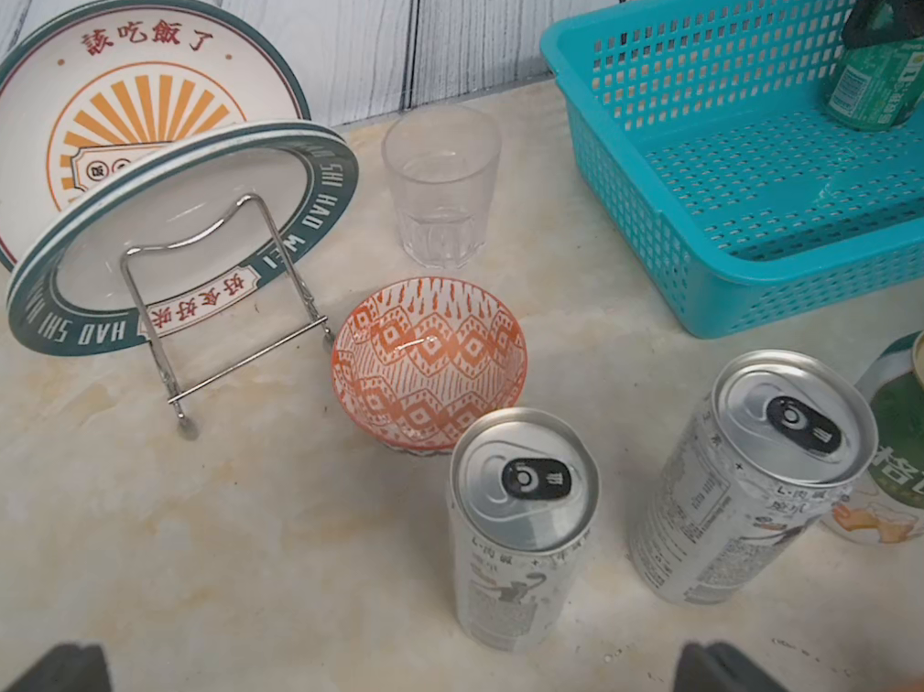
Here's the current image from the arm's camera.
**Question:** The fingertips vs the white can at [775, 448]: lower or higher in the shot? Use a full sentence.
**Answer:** In the shot, the fingertips appear lower than the white can at [775, 448].

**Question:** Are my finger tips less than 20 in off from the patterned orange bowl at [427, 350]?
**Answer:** yes

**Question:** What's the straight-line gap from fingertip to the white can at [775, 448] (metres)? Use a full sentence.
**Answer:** From the end effector fingertips to the white can at [775, 448] it is 0.189 m.

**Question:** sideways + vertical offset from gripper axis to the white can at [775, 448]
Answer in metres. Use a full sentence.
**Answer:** In gripper coordinates, pointing the fingers straight at the white can at [775, 448] calls for a shift of 0.143 m right and 0.051 m down.

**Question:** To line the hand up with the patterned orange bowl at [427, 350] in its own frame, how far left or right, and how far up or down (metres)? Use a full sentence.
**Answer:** To line the gripper up with the patterned orange bowl at [427, 350] in its own frame, it should move 0.037 m right and 0.117 m down.

